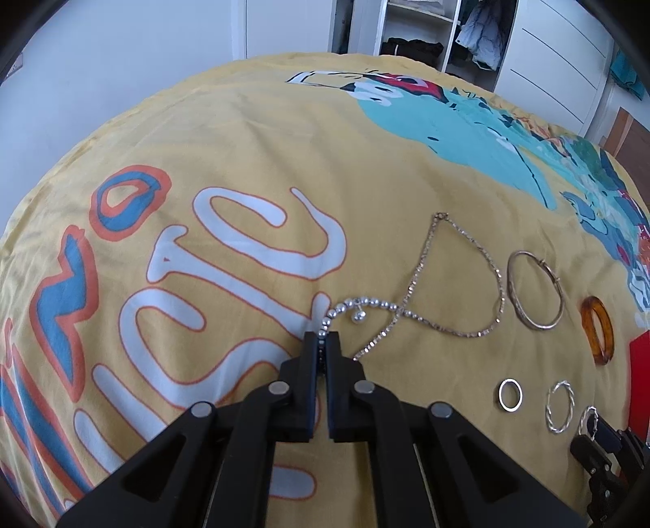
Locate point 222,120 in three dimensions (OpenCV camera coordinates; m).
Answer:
(-0.110, -0.169, 0.221)

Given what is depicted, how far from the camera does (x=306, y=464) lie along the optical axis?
0.080 meters

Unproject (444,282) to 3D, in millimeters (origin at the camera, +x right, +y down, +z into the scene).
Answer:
(75, 5, 139)

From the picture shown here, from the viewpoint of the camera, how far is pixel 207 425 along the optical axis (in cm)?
5.4

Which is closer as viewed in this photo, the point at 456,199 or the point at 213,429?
the point at 213,429

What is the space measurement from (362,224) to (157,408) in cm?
15.2

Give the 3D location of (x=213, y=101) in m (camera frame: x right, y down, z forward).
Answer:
(-0.154, -0.245, 0.268)

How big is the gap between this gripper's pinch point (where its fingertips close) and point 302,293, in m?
0.028

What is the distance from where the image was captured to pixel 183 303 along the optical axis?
11.0 centimetres

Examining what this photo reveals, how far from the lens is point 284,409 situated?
6.7 centimetres

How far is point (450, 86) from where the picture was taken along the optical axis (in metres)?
0.476

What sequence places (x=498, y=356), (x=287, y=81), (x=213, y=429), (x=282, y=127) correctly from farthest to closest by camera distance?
1. (x=287, y=81)
2. (x=282, y=127)
3. (x=498, y=356)
4. (x=213, y=429)

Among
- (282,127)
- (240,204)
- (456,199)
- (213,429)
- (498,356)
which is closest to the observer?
(213,429)

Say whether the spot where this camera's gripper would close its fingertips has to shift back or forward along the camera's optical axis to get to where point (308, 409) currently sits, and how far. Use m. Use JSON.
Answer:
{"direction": "back", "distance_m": 0.063}

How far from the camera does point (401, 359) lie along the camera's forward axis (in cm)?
11.1

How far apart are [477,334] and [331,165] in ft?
0.519

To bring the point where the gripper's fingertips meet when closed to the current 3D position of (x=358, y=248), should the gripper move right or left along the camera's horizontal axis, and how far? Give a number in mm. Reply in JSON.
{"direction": "right", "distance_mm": 21}

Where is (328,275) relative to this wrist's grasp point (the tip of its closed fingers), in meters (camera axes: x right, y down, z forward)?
(0.004, -0.034, 0.001)

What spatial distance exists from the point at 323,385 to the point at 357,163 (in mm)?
168

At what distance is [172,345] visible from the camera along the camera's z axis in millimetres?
98

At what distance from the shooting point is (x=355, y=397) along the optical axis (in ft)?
0.228

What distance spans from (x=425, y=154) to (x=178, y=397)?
0.273 m

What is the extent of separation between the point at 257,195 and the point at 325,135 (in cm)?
10.7

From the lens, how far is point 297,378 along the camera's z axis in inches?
3.25

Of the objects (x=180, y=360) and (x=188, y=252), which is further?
(x=188, y=252)

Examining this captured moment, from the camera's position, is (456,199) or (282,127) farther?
(282,127)

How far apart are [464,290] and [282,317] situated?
0.111 meters
